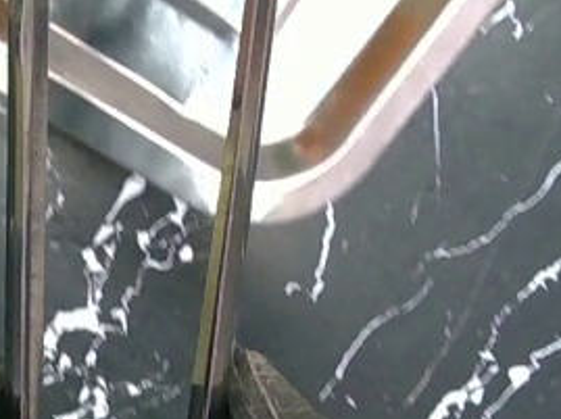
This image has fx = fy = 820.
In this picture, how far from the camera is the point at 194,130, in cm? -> 22.9
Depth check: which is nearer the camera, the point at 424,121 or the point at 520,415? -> point at 424,121
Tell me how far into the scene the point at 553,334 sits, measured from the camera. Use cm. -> 28.2
